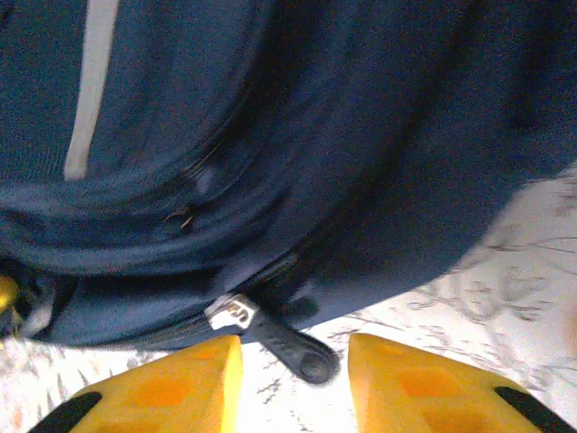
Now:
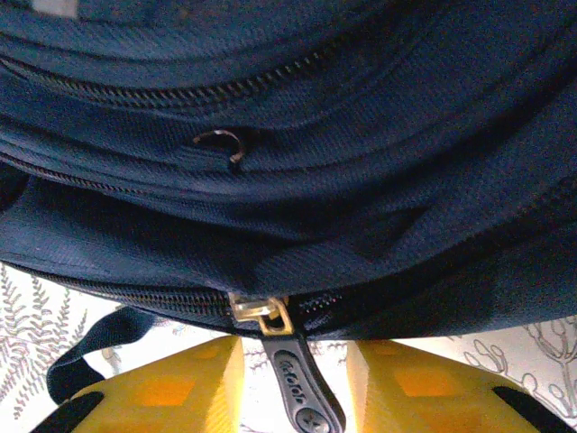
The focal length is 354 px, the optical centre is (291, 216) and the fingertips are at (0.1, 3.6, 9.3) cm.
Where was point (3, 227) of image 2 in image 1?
[66, 318]
